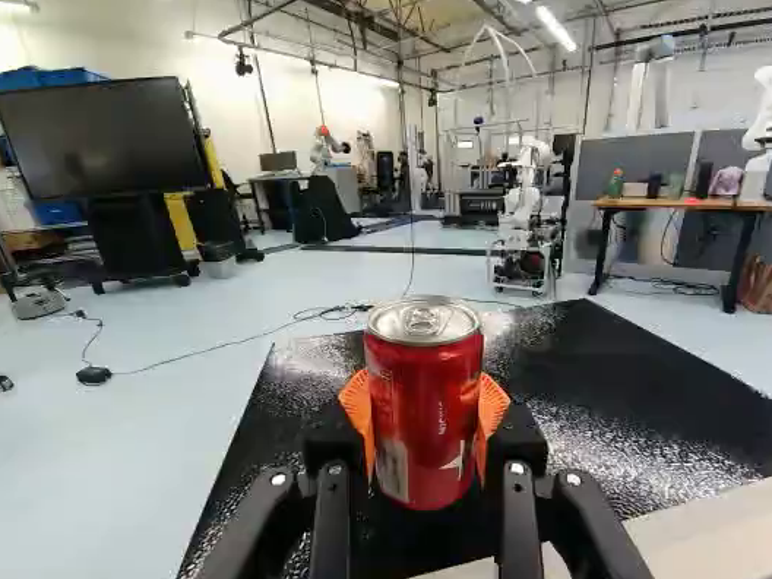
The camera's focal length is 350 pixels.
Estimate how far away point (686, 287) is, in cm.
294.8
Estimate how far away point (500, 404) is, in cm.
16.6
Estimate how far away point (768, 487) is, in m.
0.224
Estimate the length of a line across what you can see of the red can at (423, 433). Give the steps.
Physical size ≈ 12.2 cm
Edges: (423, 297), (423, 509)
Size in the image = 509 − 297 = 212 px
